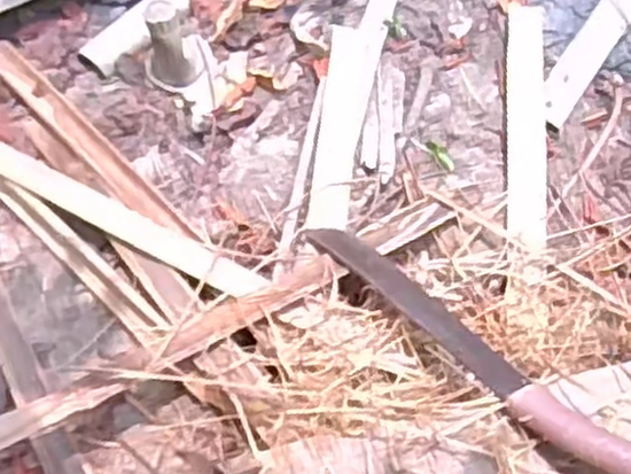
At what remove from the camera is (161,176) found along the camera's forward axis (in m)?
0.982

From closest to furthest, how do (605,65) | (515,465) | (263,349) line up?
(515,465), (263,349), (605,65)

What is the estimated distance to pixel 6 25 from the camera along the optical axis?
3.632ft

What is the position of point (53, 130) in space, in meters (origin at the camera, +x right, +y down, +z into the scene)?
(-0.281, -0.119, 1.013)

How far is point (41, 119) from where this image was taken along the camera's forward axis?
102.2cm

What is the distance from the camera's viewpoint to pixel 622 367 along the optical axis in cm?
68.8

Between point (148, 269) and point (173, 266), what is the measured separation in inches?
1.04

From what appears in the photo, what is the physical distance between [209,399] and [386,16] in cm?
48.7

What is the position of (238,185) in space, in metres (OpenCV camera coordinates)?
(-0.079, -0.056, 0.948)

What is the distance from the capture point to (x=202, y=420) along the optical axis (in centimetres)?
83.3

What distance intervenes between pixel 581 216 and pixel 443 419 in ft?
1.043

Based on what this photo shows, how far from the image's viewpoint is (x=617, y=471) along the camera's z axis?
0.609 m

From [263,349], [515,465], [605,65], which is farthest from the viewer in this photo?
[605,65]

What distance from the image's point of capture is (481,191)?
2.955 ft

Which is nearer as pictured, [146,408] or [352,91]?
[146,408]

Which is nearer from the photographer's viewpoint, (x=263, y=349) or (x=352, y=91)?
(x=263, y=349)

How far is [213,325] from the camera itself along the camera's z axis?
80.5 cm

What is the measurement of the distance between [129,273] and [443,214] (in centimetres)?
31.1

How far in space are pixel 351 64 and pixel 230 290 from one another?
30.4 centimetres

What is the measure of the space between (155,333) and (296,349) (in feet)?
0.448

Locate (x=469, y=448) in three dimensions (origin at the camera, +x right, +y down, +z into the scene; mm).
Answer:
(119, 162, 663)

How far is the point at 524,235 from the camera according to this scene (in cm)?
86.7

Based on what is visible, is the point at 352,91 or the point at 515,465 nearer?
the point at 515,465
